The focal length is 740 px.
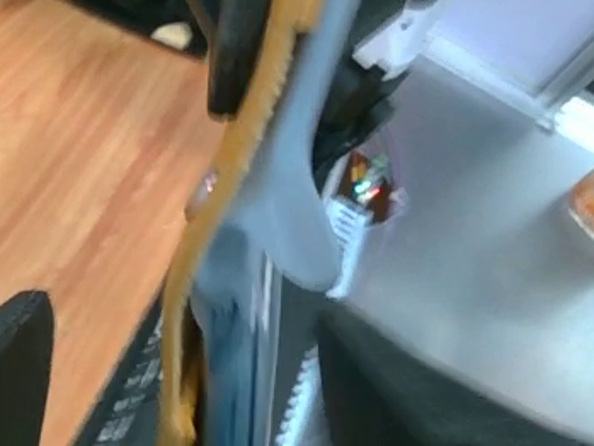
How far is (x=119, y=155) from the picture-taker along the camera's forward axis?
0.621 meters

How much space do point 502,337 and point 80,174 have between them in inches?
15.94

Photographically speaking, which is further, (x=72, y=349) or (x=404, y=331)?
(x=404, y=331)

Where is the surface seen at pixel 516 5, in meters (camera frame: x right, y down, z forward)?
(0.245, -0.248, 0.878)

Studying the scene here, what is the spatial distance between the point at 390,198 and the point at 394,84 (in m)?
0.164

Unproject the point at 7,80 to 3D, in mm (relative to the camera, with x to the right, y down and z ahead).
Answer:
(-253, -125, 611)

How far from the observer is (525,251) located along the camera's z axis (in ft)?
2.559

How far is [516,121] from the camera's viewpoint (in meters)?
0.900

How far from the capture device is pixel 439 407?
0.091 meters

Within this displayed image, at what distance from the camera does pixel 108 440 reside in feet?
1.604

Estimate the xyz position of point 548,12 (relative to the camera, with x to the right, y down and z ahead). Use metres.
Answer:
(0.277, -0.236, 0.870)

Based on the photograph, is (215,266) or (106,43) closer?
(215,266)

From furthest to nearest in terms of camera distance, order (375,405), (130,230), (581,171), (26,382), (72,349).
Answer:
(581,171)
(130,230)
(72,349)
(26,382)
(375,405)

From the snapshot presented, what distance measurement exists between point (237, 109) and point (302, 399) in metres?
0.489

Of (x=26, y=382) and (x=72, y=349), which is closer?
(x=26, y=382)

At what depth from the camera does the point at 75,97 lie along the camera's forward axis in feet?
2.077

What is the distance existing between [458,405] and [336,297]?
0.547 metres

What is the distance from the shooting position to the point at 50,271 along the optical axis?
53.5cm

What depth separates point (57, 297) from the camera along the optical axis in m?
0.526

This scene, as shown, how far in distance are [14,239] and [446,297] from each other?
1.272ft

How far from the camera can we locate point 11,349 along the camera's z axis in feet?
0.356

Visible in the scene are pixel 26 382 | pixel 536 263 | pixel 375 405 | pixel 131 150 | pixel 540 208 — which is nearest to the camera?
pixel 375 405

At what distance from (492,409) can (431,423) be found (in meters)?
0.012
